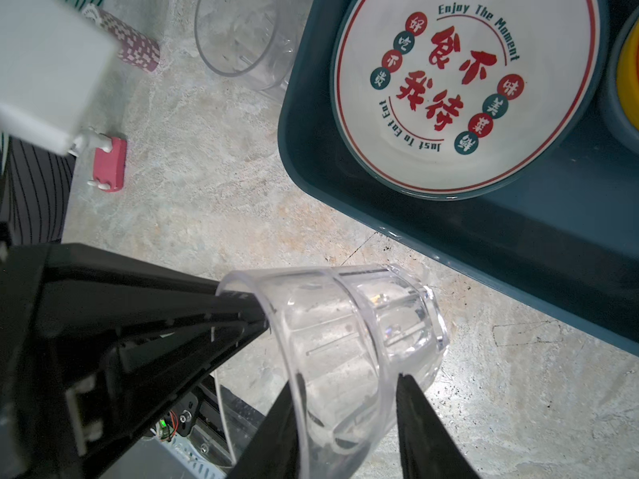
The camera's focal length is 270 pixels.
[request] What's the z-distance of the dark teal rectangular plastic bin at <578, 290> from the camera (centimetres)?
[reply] 20.1
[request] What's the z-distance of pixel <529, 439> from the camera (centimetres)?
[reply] 23.3
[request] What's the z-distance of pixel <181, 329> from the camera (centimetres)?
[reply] 10.7
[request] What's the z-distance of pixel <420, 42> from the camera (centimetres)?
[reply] 22.1
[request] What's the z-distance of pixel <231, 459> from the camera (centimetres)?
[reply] 38.3
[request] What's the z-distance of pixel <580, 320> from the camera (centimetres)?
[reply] 15.4
